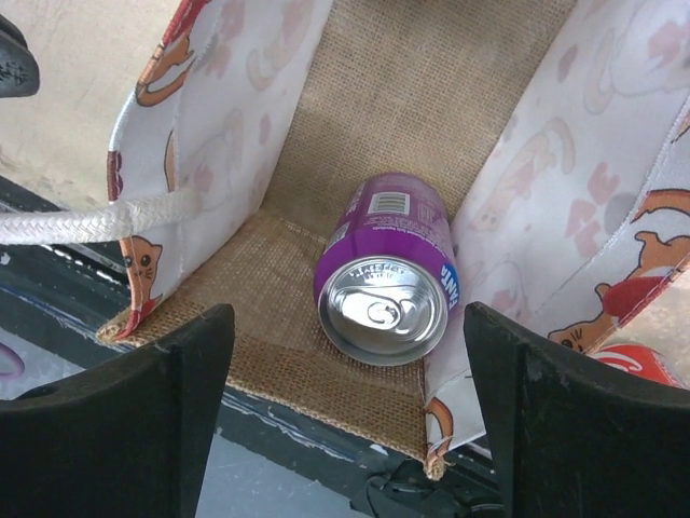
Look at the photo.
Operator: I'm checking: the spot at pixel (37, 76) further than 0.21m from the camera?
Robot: no
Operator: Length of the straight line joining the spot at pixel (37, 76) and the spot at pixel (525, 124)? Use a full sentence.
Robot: A straight line from the spot at pixel (37, 76) to the spot at pixel (525, 124) would be 0.202m long.
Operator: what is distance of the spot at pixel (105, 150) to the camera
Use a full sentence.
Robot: The spot at pixel (105, 150) sits 0.288m from the camera.
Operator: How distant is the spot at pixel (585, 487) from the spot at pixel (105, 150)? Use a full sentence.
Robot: A straight line from the spot at pixel (105, 150) to the spot at pixel (585, 487) would be 0.323m long.
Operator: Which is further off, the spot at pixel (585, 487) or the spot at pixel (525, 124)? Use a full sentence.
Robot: Of the spot at pixel (585, 487) and the spot at pixel (525, 124), the one sitting further away is the spot at pixel (525, 124).
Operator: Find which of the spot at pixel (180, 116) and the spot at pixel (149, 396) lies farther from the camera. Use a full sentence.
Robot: Measured from the camera, the farther of the spot at pixel (180, 116) and the spot at pixel (149, 396) is the spot at pixel (180, 116).
